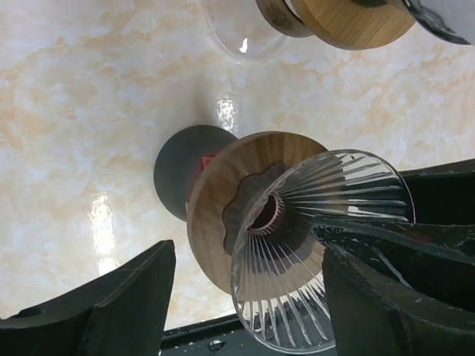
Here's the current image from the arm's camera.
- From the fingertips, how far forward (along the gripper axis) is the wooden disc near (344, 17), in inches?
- 4.1 inches ahead.
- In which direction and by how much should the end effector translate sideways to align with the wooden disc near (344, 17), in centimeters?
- That's 4.9 centimeters to the right.
